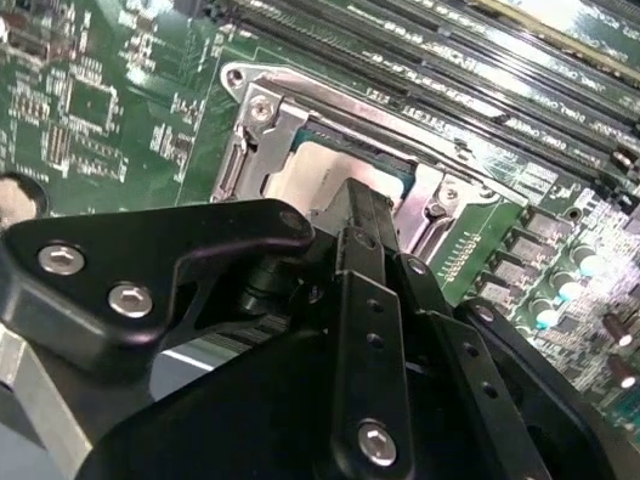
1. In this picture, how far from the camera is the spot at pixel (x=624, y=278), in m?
0.179 m
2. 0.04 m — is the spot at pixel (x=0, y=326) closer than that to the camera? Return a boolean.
false
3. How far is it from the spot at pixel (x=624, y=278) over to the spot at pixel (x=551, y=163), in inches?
2.3 in
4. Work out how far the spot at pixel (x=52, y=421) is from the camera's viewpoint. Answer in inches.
2.7 in
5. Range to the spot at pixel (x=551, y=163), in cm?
15.8 cm
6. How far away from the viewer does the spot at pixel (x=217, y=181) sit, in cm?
17.3 cm
